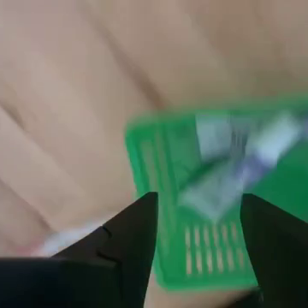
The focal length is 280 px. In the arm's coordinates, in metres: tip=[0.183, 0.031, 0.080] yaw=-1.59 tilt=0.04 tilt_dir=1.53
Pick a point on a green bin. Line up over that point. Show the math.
Green bin: at (284, 181)
Where the gripper would land: (200, 142)
Offset right in the picture: about 0.062 m
Offset up in the picture: about -0.032 m
Picture right, in the arm's axes = (cos(yaw), sin(yaw)) = (cos(-1.59), sin(-1.59)) = (-0.019, -1.000)
Picture up, in the arm's axes = (-sin(yaw), cos(yaw)) = (1.000, -0.019)
Move = offset right * picture right + offset up * picture up = 0.062 * (-0.019, -1.000) + (-0.032) * (1.000, -0.019) = (-0.033, -0.061) m
Goal = tip + move = (0.183, 0.031) + (-0.033, -0.061) = (0.150, -0.030) m
Length of the move = sqrt((-0.033)^2 + (-0.061)^2) = 0.069 m
Lined up before the move (within 0.02 m)? 0.069 >= 0.02, so no
